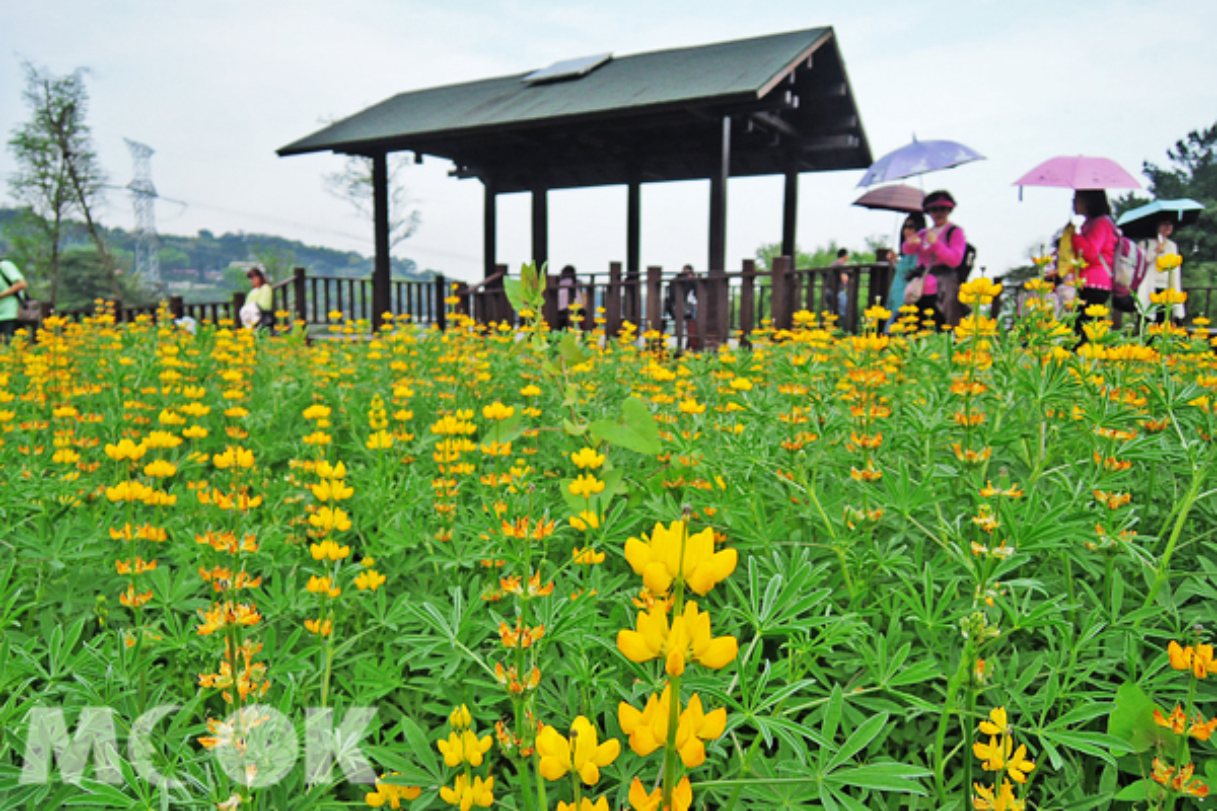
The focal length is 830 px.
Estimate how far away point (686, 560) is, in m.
1.406
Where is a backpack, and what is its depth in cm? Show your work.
Pixel: (1126, 264)
Endpoints: (1110, 217), (1128, 295)
Size in pixels = √((1128 - 1110)² + (295 - 217)²) = 80 px
Real size ≈ 46.0 cm
Depth = focal length · real size / size in pixels = 830 · 46.0 / 80 = 477.2 cm
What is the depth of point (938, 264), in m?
5.598
